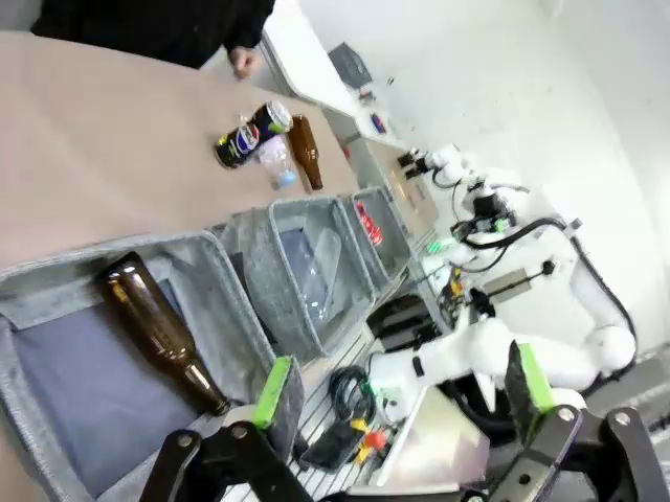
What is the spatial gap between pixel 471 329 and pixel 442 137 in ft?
7.690

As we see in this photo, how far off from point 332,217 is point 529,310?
2816mm

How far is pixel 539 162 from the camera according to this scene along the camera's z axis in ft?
8.615

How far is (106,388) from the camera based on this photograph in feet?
0.974

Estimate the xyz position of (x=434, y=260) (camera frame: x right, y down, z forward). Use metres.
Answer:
(0.549, 0.024, 2.034)

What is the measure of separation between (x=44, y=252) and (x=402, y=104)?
3.038m

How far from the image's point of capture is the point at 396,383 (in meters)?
0.953

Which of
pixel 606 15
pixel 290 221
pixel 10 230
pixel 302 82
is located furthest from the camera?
pixel 606 15

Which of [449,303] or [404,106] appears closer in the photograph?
[449,303]

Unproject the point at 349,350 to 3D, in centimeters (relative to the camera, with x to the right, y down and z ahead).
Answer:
(3.9, 25.5, 100.5)

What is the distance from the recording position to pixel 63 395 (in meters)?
0.255

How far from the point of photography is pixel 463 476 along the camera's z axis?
1025 mm

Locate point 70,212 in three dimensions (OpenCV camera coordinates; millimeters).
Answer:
(-279, -46, 332)

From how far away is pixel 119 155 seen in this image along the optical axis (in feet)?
1.367

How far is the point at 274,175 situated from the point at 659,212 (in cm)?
318.8

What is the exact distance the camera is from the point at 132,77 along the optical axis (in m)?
0.476

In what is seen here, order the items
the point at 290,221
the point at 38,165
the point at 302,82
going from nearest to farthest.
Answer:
1. the point at 38,165
2. the point at 290,221
3. the point at 302,82

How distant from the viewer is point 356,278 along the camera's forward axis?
738mm

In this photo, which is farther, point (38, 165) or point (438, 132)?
point (438, 132)

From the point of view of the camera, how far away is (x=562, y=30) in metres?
2.246

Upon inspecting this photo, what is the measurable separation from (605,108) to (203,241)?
3172 mm

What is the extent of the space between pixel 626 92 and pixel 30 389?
11.489ft

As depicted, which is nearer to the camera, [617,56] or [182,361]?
[182,361]
